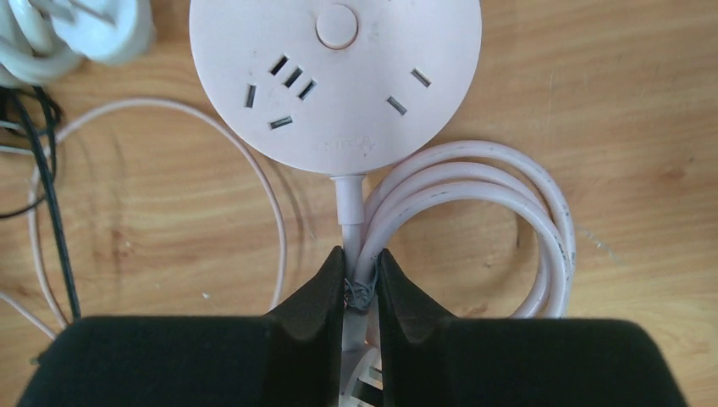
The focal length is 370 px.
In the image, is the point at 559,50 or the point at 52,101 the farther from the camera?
the point at 52,101

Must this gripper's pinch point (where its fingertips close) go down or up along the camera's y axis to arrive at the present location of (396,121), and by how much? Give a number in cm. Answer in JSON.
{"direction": "up", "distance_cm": 4.6}

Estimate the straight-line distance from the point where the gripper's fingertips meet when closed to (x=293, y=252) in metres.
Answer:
0.055

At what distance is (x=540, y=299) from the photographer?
5.84 inches

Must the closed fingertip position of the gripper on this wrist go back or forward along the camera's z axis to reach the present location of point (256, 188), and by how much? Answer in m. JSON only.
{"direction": "forward", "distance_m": 0.034}

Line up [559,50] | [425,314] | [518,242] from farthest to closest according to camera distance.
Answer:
[518,242] → [559,50] → [425,314]

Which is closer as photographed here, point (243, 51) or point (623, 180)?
point (243, 51)

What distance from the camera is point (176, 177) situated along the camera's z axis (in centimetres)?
18.7

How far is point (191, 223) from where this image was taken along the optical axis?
19.3cm

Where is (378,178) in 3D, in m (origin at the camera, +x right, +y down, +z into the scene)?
(0.005, -0.012, 0.158)

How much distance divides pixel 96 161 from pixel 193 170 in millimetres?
55

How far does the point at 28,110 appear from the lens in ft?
0.603

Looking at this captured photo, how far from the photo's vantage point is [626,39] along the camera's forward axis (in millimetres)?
148

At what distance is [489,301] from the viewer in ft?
0.603

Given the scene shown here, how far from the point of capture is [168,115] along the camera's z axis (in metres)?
0.179

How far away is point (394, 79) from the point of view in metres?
0.114

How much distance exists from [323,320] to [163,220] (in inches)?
6.15

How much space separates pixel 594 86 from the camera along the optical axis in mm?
154

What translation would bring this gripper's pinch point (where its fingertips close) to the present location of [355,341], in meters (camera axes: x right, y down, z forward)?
(-0.003, 0.029, -0.020)

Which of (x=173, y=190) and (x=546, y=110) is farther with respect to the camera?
(x=173, y=190)

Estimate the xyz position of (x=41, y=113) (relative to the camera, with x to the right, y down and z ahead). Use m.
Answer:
(-0.166, -0.048, 0.185)

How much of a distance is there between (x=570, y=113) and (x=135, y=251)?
0.756ft

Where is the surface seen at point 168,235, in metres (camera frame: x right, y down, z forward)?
(-0.106, 0.015, 0.196)

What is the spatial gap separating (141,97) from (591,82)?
0.207 meters

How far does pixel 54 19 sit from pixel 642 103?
0.233 m

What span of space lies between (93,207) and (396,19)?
0.189m

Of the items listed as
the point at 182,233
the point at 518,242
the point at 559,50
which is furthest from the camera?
the point at 182,233
